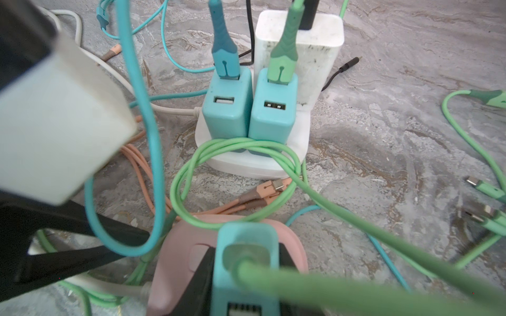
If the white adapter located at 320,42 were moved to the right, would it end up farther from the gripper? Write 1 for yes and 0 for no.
1
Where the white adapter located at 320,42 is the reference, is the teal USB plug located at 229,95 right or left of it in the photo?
left
